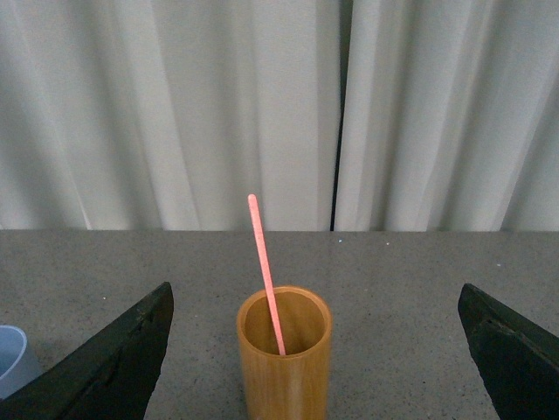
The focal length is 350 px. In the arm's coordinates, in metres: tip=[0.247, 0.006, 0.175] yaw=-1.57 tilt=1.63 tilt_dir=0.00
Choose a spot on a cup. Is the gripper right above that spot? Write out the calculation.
Cup: pixel (286, 387)
Where the gripper would land: below the image
Error right in the image: about -0.008 m
Error up in the image: about 0.101 m
Image right, in the arm's axes = (cos(yaw), sin(yaw)) = (cos(-1.57), sin(-1.57)) = (0.001, -1.000)
Image up, in the arm's axes = (-sin(yaw), cos(yaw)) = (1.000, 0.001)
Move = error right * image right + error up * image up = -0.008 * (0.001, -1.000) + 0.101 * (1.000, 0.001) = (0.101, 0.008) m
Goal = tip + move = (0.247, 0.006) + (0.101, 0.008) = (0.348, 0.014) m
Distance to move = sqrt(0.101^2 + 0.008^2) = 0.101 m
Lined up (within 0.02 m)? 0.101 >= 0.02, so no
